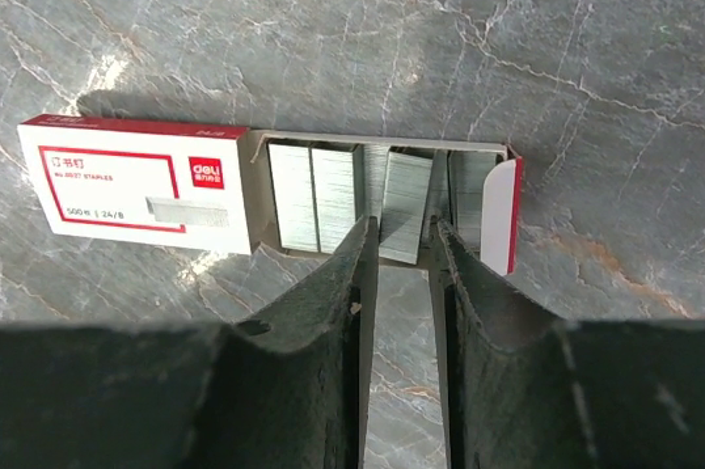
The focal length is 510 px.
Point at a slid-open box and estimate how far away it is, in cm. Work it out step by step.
Position in the image: (177, 185)
Edge pixels: (31, 173), (517, 209)
Size in pixels = √((517 − 31)² + (209 − 173)²) = 487 px
Physical size ≈ 14.5 cm
Distance from the camera = focal length × physical size / size in pixels = 510 × 14.5 / 487 = 15.2 cm
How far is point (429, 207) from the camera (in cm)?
15.4
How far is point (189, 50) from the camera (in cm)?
14.6
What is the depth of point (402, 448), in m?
0.210
